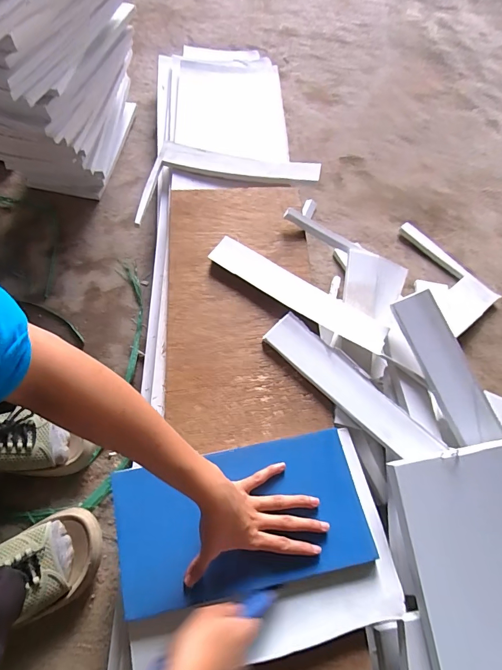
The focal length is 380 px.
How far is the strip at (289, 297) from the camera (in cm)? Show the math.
Edge pixels: (214, 247), (384, 344)
Physical size ≈ 29.3 cm
Size in the image = sqrt((384 - 214)^2 + (344 - 247)^2) = 196 px
Distance = focal length * physical size / size in the image = 380 * 29.3 / 196 = 56.8 cm
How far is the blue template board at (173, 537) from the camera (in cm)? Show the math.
Edge pixels: (117, 550), (359, 498)
Physical size ≈ 28.7 cm
Size in the image = sqrt((359 - 117)^2 + (550 - 498)^2) = 248 px
Distance = focal length * physical size / size in the image = 380 * 28.7 / 248 = 44.0 cm
